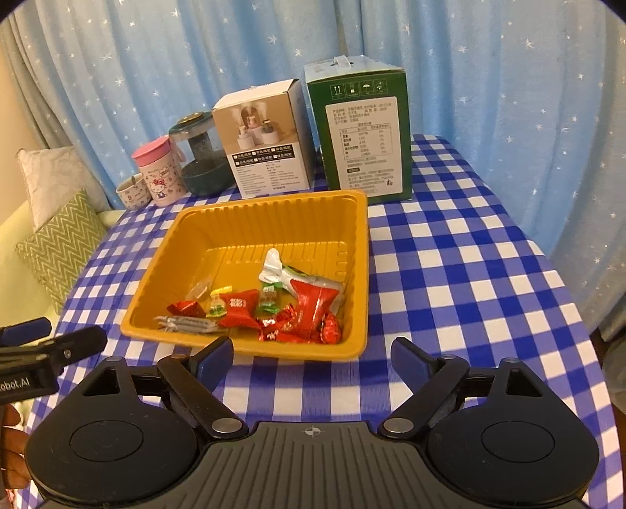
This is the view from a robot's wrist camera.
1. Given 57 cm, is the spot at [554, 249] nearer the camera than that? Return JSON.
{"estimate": false}
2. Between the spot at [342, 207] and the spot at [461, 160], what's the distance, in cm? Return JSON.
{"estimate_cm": 31.7}
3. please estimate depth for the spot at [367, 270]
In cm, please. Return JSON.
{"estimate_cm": 26.9}
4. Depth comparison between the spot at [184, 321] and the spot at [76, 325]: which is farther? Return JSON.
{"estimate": "spot at [76, 325]"}
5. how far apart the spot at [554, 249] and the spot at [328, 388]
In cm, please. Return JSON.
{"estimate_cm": 98.4}
